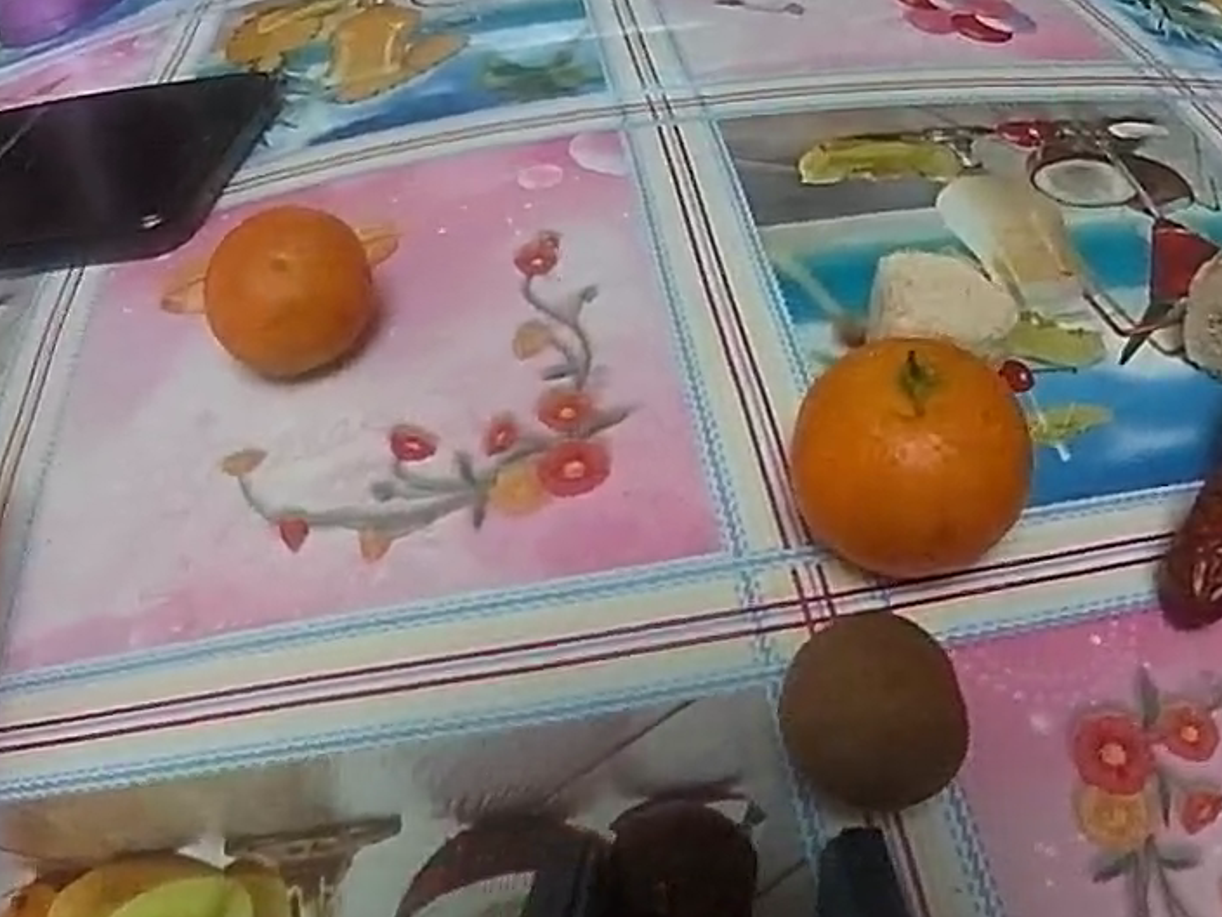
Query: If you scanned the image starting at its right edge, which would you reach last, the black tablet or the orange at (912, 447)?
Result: the black tablet
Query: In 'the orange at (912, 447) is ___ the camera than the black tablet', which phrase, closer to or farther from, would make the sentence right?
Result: closer to
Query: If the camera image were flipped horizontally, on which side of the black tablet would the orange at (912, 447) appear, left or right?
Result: left
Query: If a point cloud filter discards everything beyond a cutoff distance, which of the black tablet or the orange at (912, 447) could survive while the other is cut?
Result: the orange
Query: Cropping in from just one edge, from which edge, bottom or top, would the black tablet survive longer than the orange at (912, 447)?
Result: bottom
